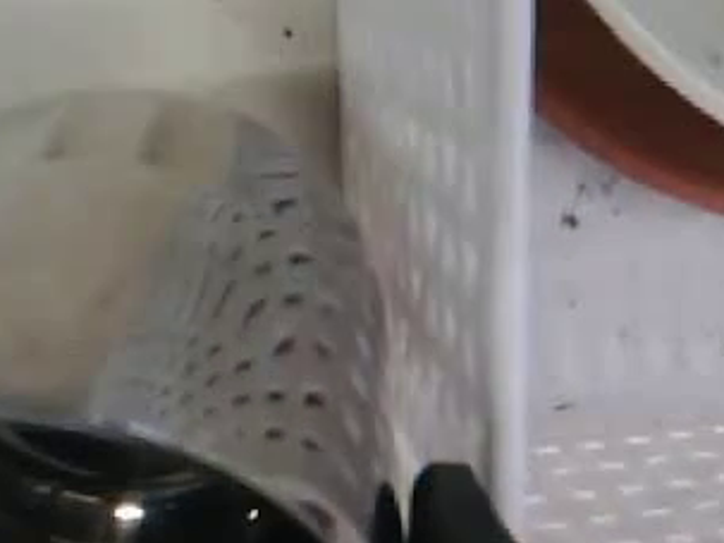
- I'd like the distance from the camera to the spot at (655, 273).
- Its depth is about 21.6 cm.
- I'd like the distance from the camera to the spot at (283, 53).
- Its depth is about 18.5 cm.
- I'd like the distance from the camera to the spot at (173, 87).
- Its depth is about 18.3 cm.
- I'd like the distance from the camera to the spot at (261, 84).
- Its depth is about 18.6 cm.
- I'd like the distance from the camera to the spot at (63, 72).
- Its depth is about 17.8 cm.
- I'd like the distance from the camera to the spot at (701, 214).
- Its depth is about 21.5 cm.
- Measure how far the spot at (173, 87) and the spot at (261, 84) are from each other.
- About 1.4 cm, straight-line.
